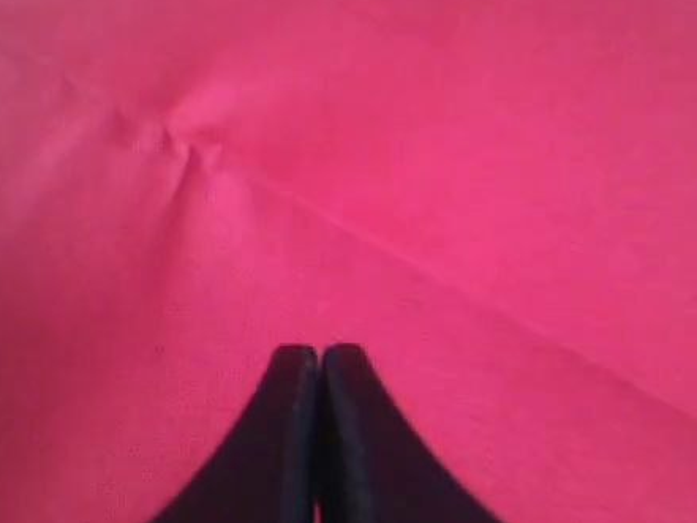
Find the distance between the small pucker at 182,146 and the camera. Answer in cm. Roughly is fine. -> 22cm
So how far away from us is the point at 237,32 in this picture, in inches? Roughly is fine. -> 9in
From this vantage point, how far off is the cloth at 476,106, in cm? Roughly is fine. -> 22cm
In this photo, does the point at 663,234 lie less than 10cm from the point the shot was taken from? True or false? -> False
